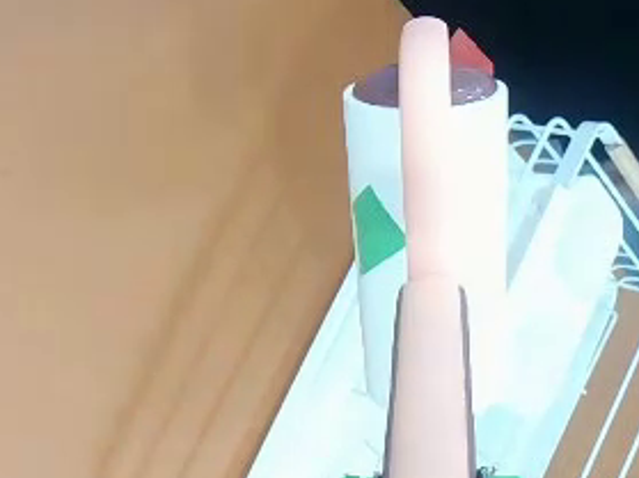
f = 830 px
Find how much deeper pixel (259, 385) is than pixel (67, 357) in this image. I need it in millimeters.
approximately 90 mm
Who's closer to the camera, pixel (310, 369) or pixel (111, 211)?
pixel (111, 211)
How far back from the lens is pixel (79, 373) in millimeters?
approximately 467 mm
